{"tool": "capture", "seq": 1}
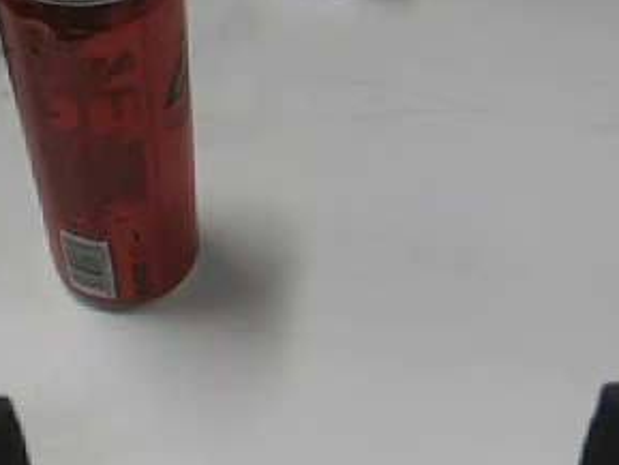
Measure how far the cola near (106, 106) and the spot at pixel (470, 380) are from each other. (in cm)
15.9 cm
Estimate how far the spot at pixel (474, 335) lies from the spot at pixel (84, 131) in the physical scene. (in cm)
15.9 cm
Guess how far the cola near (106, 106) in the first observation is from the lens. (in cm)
30.8 cm
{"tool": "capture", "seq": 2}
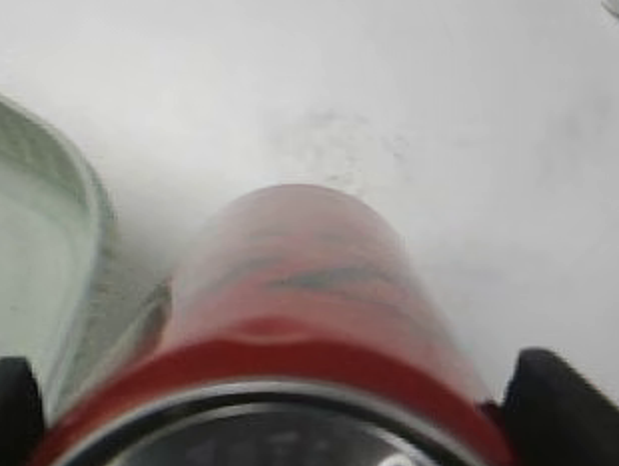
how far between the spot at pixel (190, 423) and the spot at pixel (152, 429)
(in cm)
0.4 cm
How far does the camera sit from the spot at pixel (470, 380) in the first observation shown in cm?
37.0 cm
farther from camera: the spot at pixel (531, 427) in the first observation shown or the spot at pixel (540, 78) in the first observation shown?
the spot at pixel (540, 78) in the first observation shown
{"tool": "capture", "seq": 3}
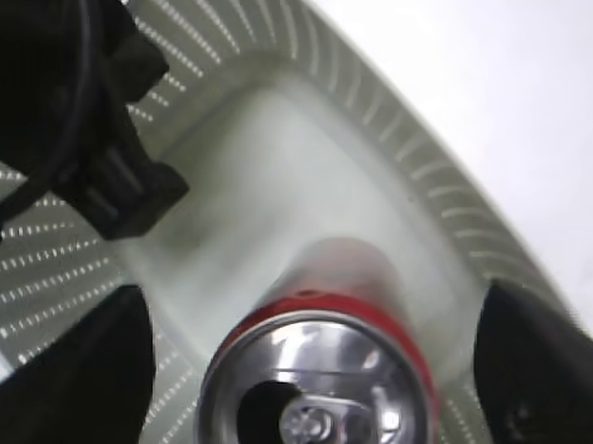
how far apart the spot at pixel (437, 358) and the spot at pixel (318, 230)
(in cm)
9.8 cm
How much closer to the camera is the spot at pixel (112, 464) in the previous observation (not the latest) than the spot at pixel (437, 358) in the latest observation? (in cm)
25.0 cm
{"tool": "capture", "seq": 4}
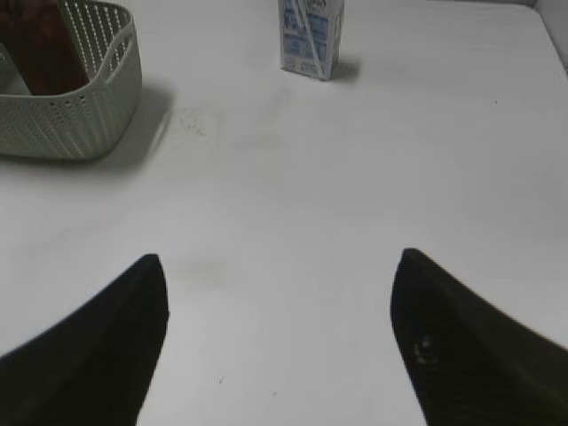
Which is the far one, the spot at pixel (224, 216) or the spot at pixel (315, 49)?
the spot at pixel (315, 49)
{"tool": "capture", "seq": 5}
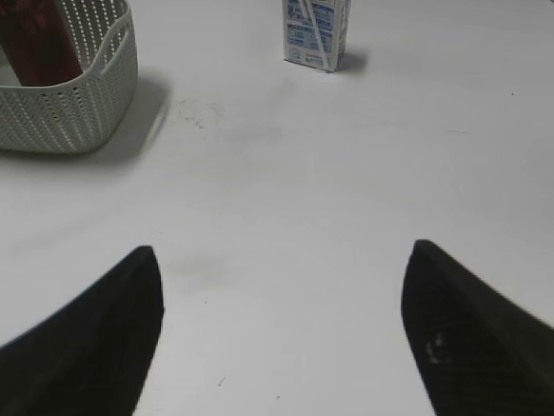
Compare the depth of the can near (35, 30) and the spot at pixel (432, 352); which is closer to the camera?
the spot at pixel (432, 352)
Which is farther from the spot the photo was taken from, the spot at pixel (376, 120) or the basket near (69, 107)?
the spot at pixel (376, 120)
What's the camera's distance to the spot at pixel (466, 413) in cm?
8.9 cm
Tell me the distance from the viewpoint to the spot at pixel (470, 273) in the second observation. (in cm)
41.3 cm
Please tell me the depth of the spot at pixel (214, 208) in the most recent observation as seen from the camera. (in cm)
39.6 cm
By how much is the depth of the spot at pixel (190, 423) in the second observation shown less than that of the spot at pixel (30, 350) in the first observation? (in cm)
28.4 cm
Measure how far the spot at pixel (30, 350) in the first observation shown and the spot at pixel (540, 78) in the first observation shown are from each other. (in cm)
25.2 cm
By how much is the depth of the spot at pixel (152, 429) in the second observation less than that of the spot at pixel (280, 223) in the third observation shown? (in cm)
22.7 cm
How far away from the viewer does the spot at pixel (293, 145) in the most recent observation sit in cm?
43.8 cm
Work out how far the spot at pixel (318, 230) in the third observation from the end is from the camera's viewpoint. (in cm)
31.9 cm
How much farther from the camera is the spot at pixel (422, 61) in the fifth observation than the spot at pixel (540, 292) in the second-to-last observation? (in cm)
16.8 cm
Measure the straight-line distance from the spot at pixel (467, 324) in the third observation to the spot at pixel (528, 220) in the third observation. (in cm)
6.5 cm
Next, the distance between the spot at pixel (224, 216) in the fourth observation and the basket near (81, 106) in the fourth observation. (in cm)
14.8 cm
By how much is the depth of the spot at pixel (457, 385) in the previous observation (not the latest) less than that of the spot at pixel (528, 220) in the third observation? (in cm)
24.4 cm
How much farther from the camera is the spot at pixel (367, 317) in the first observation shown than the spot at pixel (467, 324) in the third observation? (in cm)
5.0 cm
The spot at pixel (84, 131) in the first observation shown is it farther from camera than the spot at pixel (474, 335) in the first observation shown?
nope
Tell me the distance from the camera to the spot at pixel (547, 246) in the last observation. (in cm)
36.7 cm
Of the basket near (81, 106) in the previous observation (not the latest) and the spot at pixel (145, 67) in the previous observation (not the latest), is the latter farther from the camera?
yep
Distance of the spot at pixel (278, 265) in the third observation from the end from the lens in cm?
31.8 cm
